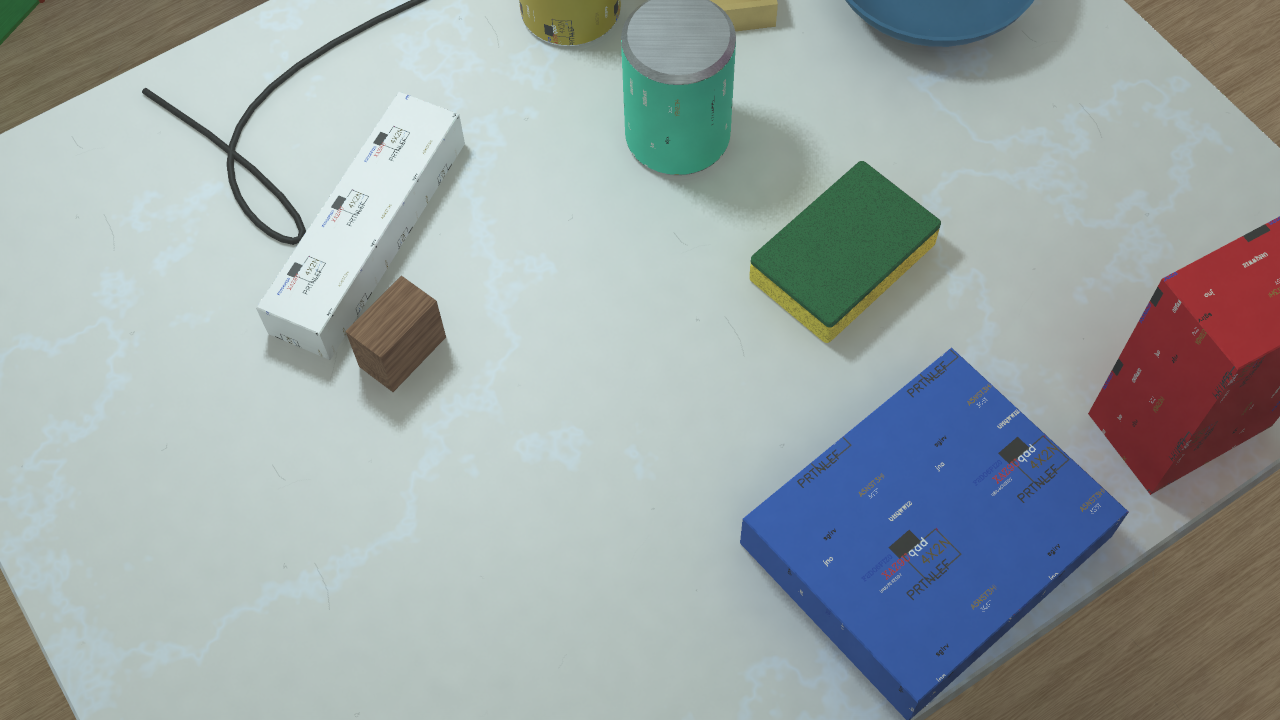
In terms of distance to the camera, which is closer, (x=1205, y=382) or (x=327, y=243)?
(x=1205, y=382)

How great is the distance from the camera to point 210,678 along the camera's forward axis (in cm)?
92.6

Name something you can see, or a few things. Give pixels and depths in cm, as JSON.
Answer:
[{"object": "box", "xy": [362, 226], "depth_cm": 102.8}]

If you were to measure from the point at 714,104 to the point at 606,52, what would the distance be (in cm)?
14.6

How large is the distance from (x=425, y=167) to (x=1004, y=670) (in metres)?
1.04

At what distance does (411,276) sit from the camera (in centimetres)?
105.2

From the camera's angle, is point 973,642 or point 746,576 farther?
point 746,576

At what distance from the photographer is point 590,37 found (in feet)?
3.71

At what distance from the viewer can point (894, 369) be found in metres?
1.01

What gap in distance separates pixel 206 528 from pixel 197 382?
0.10 metres

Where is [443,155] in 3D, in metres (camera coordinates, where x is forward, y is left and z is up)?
(1.072, 0.134, 0.140)

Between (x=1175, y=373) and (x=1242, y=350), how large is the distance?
0.188ft

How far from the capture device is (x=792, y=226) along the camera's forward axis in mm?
1033

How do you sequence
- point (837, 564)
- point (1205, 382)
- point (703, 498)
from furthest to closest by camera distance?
point (703, 498), point (837, 564), point (1205, 382)

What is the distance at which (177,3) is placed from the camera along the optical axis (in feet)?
7.42

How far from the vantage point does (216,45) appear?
1146 millimetres

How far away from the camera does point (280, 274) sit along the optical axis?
1.01 metres

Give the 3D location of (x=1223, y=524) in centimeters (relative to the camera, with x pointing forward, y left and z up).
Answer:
(186.4, -69.4, -19.6)
